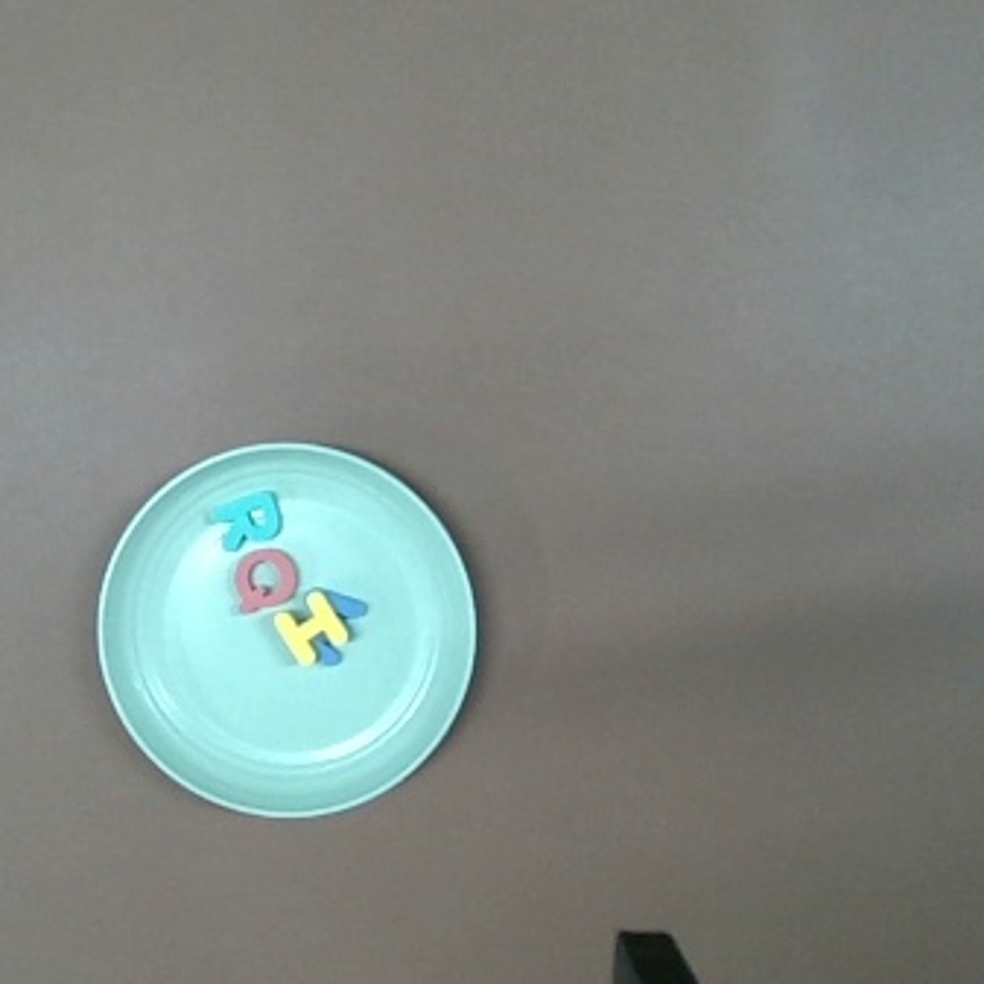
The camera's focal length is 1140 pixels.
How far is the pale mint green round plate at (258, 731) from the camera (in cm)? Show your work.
True size ≈ 19.8 cm
Edge pixels: (100, 630), (474, 630)
Size in the image = 474 - 100 = 374 px
Depth = focal length · true size / size in the image = 1140 · 19.8 / 374 = 60.4 cm
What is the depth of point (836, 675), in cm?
61.8
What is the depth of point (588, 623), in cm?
61.8
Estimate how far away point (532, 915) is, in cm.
63.4
